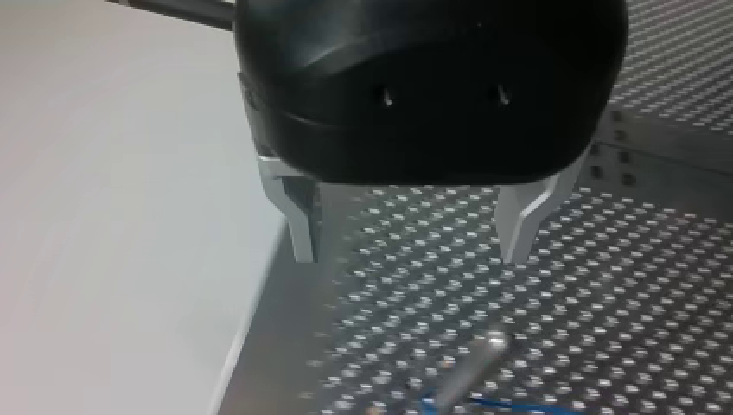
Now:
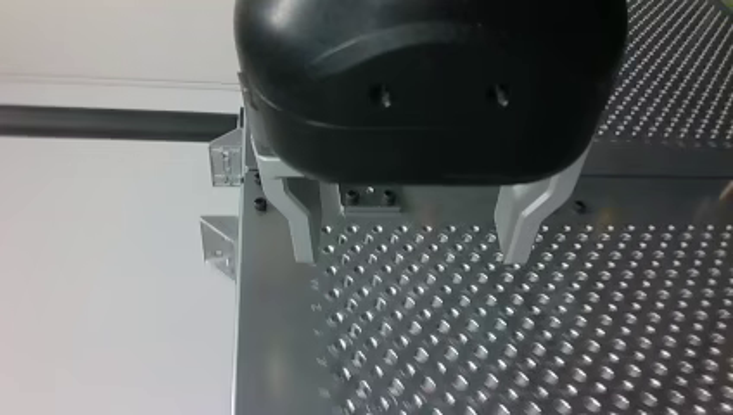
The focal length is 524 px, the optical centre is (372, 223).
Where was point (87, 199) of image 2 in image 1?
[202, 74]
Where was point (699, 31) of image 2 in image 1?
out of view
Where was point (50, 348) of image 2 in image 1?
[152, 176]
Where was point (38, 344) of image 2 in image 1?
[144, 171]
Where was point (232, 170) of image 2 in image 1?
hidden
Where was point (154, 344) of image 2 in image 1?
[227, 194]
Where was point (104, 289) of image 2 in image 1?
[200, 144]
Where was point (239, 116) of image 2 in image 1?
hidden
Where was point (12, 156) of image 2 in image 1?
[153, 26]
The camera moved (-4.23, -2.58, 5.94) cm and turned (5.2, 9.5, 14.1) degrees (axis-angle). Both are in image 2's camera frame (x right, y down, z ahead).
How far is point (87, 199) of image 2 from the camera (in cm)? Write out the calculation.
Same point in image 1: (202, 74)
Lens distortion: small
Corrected for the turn = (202, 74) rotated by (-5.2, -9.5, -14.1) degrees = (76, 174)
Parallax in y = 174 − 199 = -25 px
Pixels from centre = 174 − 223 = -49 px
Depth = (focal length × move down − pixels from centre × move ahead) / parallax = (524 × (-2.58) − (-49) × 5.94) / (-25) = (-1351.92 − (-291.06)) / (-25) = -1060.86 / (-25) = 42.4 cm
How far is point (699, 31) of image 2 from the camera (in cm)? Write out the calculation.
Same point in image 1: out of view, so can't triangulate
Estimated depth ≈ 79.8 cm
